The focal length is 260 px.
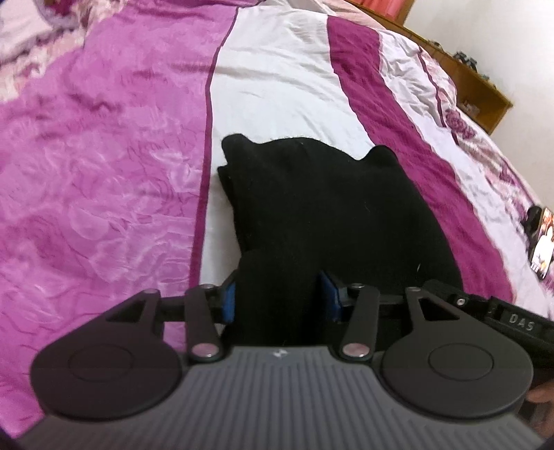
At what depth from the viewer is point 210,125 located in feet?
1.06

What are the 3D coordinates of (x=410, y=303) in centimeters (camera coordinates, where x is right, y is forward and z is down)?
(4.6, 8.0, 3.2)

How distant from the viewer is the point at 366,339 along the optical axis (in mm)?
64

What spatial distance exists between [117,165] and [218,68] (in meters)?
0.31

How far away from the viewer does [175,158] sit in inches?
10.32

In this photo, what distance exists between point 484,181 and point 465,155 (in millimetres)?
102

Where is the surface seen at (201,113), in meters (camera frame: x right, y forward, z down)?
(-0.114, 0.337, -0.143)

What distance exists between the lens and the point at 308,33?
0.61 meters

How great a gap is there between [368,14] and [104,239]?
102.97 inches

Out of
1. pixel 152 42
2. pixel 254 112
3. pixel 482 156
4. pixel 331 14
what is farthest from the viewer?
pixel 331 14

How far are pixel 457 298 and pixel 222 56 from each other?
1.966ft

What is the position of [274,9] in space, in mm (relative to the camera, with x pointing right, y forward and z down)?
(-22, 658, -680)

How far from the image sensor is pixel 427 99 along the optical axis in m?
0.64

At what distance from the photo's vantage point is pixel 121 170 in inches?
8.91

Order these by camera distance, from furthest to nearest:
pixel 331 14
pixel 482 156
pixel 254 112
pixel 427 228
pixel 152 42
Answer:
pixel 331 14 → pixel 482 156 → pixel 152 42 → pixel 254 112 → pixel 427 228

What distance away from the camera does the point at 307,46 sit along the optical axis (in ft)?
2.00

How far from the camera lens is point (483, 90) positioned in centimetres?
160.5

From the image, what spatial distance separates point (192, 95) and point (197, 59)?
0.16 metres

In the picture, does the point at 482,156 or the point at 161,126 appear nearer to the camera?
the point at 161,126

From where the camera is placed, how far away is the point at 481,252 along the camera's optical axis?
1.037ft

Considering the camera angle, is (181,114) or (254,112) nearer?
(181,114)

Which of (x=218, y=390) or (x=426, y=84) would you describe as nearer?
(x=218, y=390)

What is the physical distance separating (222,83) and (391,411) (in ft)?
1.59
